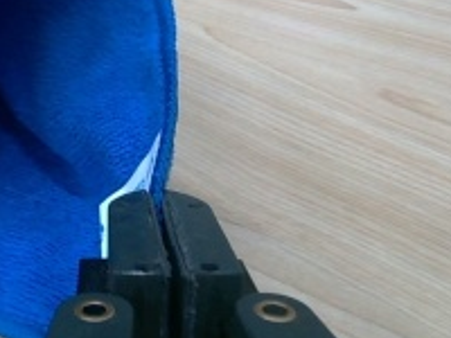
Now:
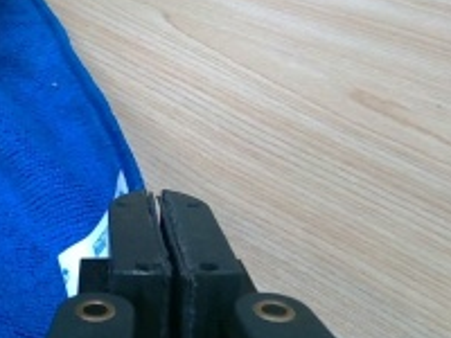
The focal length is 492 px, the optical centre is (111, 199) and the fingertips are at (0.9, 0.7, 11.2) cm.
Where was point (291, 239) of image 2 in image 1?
[333, 216]
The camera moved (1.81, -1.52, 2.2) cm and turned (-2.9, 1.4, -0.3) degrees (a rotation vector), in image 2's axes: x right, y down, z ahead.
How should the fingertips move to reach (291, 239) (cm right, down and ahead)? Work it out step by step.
Match in image 1: (333, 216)
Lens distortion: small
With the camera's turn undone = (333, 216) rotated by (2.9, -1.4, 0.3) degrees = (319, 192)
Disparity in y = 192 − 239 = -47 px
Pixels from centre = 192 − 199 = -7 px
Depth = (focal length × move down − pixels from centre × move ahead) ÷ disparity = (492 × (-1.52) − (-7) × 2.2) ÷ (-47) = (-747.84 − (-15.4)) ÷ (-47) = -732.44 ÷ (-47) = 15.6 cm
Right of the camera = (x − centre x) × depth ÷ focal length = (291 − 111) × 15.6 ÷ 492 = 5.7 cm
Down from the camera = (y − centre y) × depth ÷ focal length = (239 − 199) × 15.6 ÷ 492 = 1.3 cm
From the fingertips = (right, down, depth) − fingertips = (5.7, 1.3, 15.6) − (0.9, 0.7, 11.2) = (4.8, 0.6, 4.4) cm
Would closing now pinch that exact spot? no
